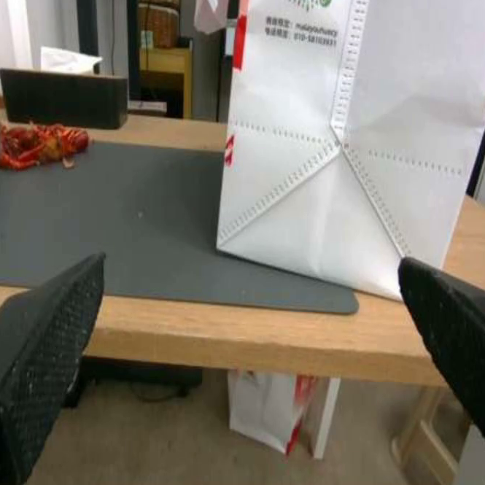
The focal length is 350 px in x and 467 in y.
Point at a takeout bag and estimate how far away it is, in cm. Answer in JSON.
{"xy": [364, 84], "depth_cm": 28.2}
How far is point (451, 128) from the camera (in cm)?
26.9
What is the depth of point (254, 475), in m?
1.056
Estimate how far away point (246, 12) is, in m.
0.285
